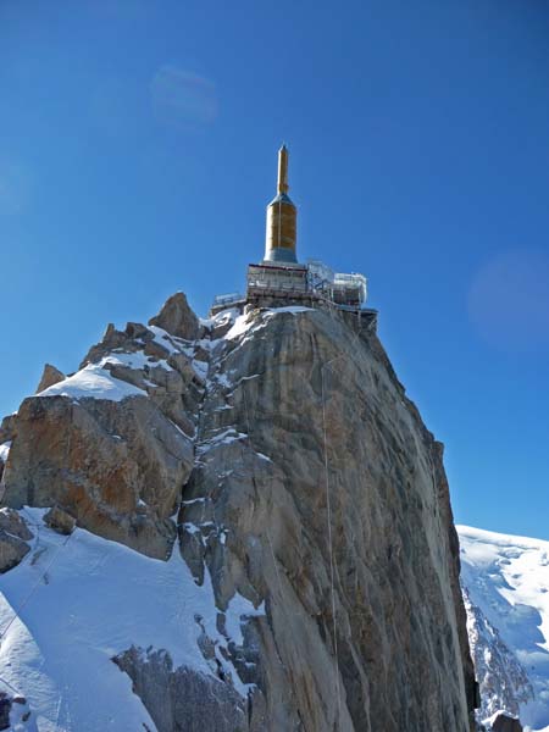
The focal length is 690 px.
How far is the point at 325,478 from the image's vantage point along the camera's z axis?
35.4m

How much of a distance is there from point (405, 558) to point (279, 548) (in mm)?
9753

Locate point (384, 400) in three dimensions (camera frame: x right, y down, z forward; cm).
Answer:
(694, 219, 4338)

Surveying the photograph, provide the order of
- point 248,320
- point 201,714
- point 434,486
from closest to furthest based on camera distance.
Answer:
point 201,714
point 248,320
point 434,486

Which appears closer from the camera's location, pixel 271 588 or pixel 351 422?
pixel 271 588

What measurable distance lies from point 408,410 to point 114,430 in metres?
24.8

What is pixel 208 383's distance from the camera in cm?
3984

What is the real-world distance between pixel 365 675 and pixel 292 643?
581 centimetres

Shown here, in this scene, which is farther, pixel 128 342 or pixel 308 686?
pixel 128 342

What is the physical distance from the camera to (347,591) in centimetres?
3384

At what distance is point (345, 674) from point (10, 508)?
54.7ft

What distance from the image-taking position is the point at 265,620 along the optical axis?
28.3m

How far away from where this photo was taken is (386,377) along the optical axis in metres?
46.7

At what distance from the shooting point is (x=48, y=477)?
96.1ft

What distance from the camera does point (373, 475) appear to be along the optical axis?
38.0m

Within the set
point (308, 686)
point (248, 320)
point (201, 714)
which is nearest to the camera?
point (201, 714)

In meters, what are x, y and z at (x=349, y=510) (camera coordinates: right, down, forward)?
(3.86, 7.44, 35.50)

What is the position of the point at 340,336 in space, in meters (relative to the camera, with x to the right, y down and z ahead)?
(4.07, -1.83, 42.19)

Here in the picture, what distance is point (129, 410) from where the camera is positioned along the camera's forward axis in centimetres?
3266

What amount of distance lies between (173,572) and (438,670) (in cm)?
1783

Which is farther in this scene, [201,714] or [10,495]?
[10,495]

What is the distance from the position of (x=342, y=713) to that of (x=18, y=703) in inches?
583

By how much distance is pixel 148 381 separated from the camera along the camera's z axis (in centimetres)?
3612
